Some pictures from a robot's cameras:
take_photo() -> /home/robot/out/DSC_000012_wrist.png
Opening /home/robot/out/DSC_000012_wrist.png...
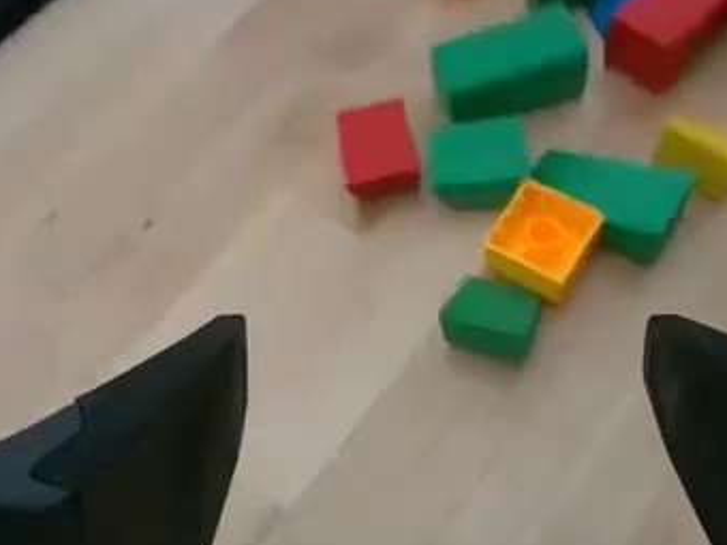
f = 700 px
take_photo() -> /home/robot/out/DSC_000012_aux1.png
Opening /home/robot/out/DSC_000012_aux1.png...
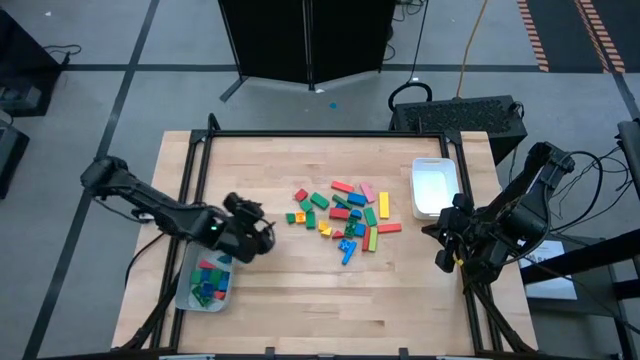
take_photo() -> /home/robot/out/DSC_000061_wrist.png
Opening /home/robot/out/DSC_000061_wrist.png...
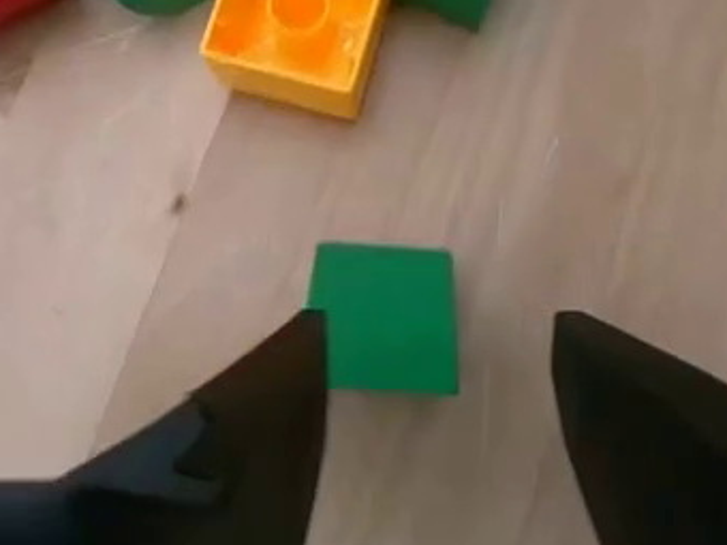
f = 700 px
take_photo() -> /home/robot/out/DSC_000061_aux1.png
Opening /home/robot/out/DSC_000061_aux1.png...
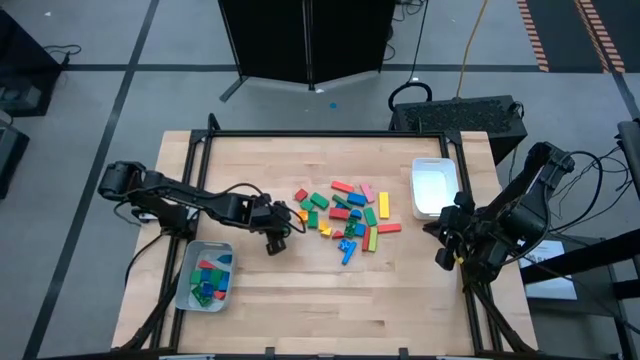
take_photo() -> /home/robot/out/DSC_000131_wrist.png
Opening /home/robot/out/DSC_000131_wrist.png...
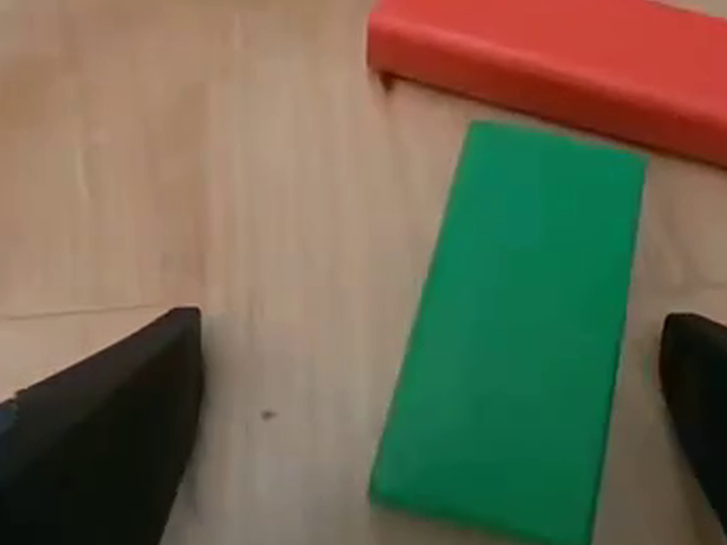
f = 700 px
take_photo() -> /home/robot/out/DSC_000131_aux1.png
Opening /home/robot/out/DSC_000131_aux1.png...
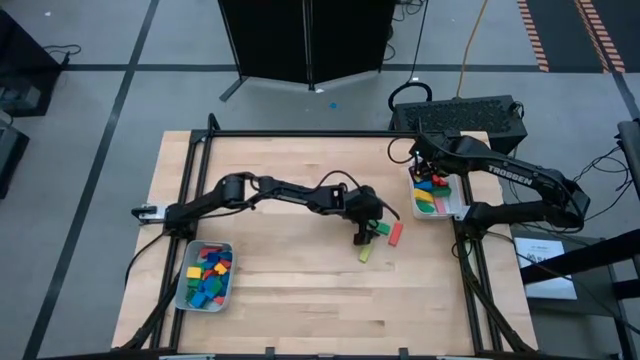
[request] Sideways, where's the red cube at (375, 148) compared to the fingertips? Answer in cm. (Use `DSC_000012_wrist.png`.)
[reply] The lateral offset of the red cube at (375, 148) from the gripper fingertips is 1.1 centimeters to the left.
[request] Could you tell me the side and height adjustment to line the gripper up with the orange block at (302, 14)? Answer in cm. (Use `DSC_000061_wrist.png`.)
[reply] To center the orange block at (302, 14) on the tool axis, the gripper moves 2.6 centimeters to the left and 4.9 centimeters up.
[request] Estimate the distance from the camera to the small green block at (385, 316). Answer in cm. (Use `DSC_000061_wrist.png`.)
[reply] The small green block at (385, 316) sits 13.3 centimeters from the camera.
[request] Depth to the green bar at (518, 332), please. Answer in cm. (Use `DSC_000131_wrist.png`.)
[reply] The camera sees the green bar at (518, 332) at a depth of 9.3 centimeters.
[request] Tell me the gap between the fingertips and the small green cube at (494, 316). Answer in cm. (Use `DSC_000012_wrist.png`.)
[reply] The small green cube at (494, 316) is located 13.7 centimeters from the end effector's fingertips.
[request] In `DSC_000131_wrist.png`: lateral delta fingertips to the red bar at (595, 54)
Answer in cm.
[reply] The side-to-side move that centers the gripper on the red bar at (595, 54) is 2.6 centimeters to the right.
